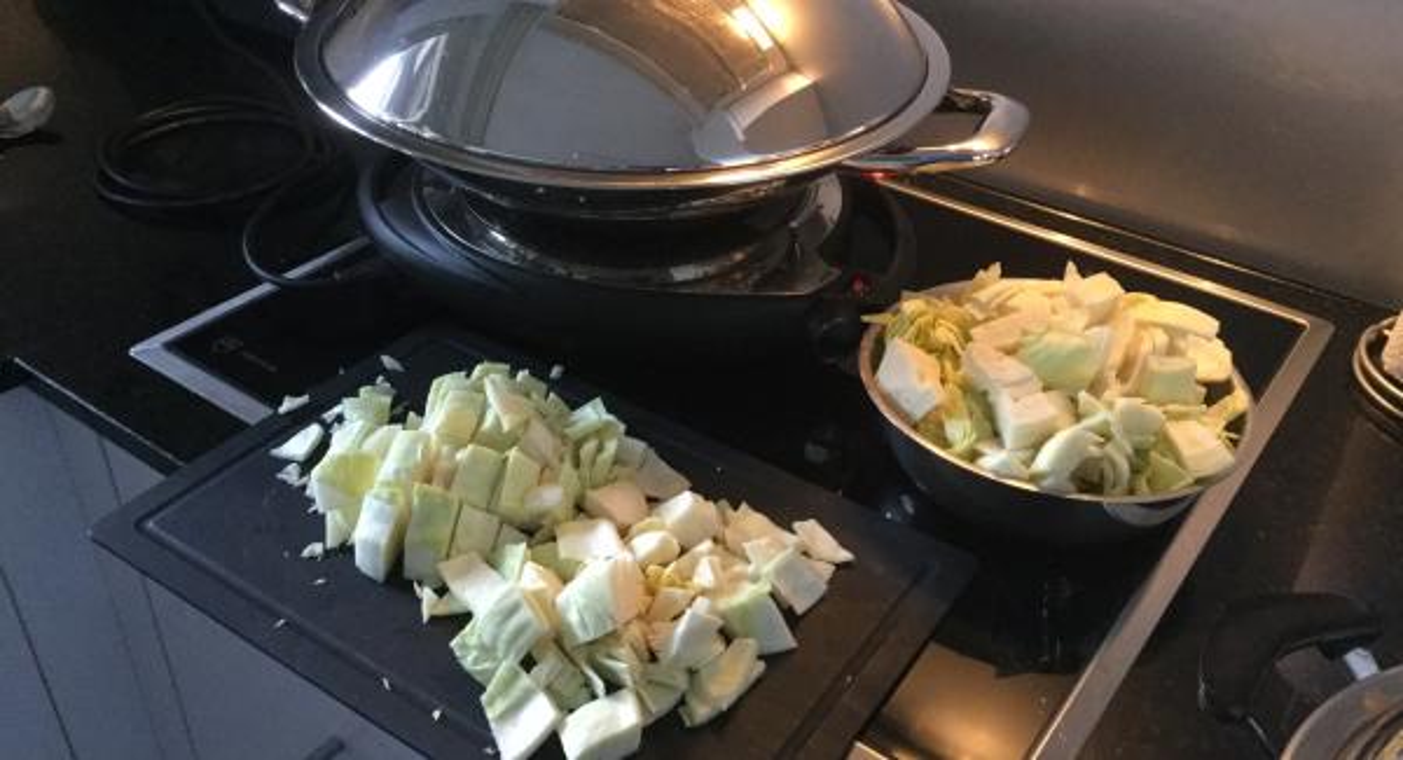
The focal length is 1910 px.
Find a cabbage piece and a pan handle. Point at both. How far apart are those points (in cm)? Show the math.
Cabbage piece: at (1175, 316), depth ≈ 99.9 cm
Pan handle: at (962, 153), depth ≈ 96.0 cm
Gap across the image ≈ 14.2 cm
Depth gap = 99.9 − 96.0 = 3.9 cm
Distance = √(gap across the image² + depth gap²) = √(14.2² + 3.9²) = 14.7 cm
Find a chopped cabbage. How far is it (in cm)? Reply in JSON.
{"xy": [429, 532], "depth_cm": 91.3}
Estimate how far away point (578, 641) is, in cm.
87.0
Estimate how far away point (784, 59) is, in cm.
97.7
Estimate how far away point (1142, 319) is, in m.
1.00
